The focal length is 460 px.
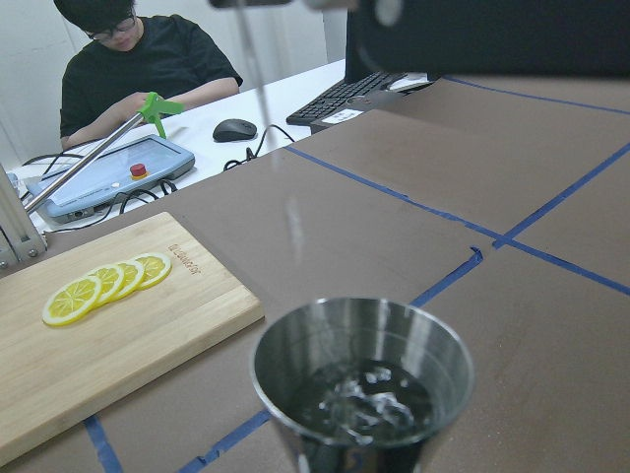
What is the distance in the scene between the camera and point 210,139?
1118mm

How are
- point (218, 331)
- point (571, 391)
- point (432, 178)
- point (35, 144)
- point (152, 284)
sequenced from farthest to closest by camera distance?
point (35, 144), point (432, 178), point (152, 284), point (218, 331), point (571, 391)

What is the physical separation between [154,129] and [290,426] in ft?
3.66

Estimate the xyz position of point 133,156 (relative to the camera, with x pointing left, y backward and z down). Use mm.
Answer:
(398, -1000, -181)

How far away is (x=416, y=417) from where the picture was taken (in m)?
0.20

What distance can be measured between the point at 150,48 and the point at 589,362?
57.58 inches

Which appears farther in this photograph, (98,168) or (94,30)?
(94,30)

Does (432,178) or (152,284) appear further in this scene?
(432,178)

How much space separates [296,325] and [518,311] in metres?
0.24

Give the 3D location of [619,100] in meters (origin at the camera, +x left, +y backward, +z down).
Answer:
(-0.493, -0.738, -0.225)

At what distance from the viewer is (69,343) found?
0.39m

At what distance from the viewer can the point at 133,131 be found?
113.4cm

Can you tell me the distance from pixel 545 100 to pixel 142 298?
0.72 meters

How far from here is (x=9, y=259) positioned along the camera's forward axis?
52.5 centimetres

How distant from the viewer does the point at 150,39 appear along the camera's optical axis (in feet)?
4.65

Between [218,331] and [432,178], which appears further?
[432,178]

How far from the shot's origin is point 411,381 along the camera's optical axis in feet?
0.71

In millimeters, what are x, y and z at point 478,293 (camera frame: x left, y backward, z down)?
(-146, -409, 48)

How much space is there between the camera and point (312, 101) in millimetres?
1207

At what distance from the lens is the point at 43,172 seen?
104.1cm

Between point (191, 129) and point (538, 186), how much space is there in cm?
89.9

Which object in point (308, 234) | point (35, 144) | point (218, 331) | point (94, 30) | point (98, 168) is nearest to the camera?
point (218, 331)

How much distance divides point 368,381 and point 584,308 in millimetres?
252
